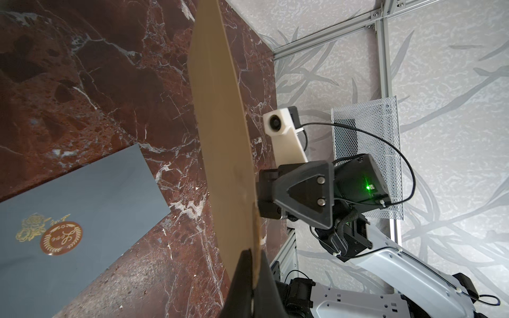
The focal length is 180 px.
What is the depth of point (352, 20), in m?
0.622
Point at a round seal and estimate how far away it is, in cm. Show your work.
Pixel: (61, 239)
Opposite edges: (54, 224), (68, 251)
Size in the image = √((68 - 54)² + (251 - 224)²) = 30 px
True size ≈ 3.0 cm
Depth = focal length × true size / size in the image = 180 × 3.0 / 30 = 18.0 cm
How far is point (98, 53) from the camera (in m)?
0.215
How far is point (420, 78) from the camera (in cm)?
57.1
